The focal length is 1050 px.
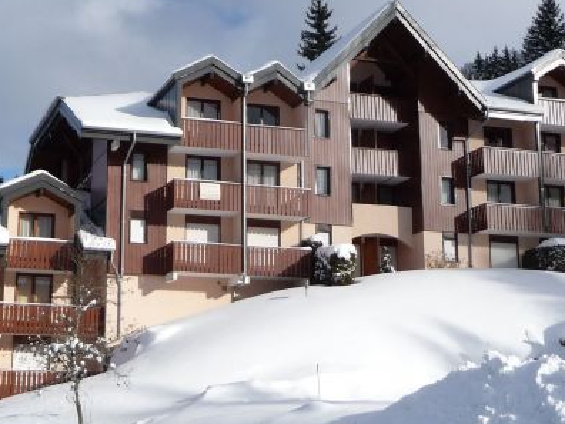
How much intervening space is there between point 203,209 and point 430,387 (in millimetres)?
24266

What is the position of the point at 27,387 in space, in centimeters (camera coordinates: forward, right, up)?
(3800, -928, -641)

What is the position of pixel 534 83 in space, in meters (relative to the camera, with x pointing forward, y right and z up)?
(50.48, 11.79, 6.05)

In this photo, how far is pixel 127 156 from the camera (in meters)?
42.3

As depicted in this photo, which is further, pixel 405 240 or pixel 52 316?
pixel 405 240

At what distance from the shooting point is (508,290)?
39744 mm

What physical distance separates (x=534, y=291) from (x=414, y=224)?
9432 millimetres

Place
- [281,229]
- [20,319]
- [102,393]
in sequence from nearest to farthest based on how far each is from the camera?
[102,393] < [20,319] < [281,229]

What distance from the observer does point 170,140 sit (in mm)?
42830

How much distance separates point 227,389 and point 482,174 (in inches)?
962

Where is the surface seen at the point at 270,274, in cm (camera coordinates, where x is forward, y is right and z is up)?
(4369, -51, -259)

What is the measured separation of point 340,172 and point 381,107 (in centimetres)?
405

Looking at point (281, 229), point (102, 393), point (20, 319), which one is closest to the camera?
point (102, 393)

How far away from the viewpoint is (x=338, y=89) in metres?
47.3

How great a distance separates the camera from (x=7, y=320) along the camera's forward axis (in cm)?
3837

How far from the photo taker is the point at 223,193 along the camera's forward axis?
43.6 m

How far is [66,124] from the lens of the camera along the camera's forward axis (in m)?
46.7

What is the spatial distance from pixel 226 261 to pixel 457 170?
41.0 feet

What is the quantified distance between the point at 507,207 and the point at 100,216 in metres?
18.2

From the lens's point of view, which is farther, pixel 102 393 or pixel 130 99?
pixel 130 99

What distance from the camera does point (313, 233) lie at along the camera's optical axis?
150 feet

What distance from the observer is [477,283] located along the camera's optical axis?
4050cm
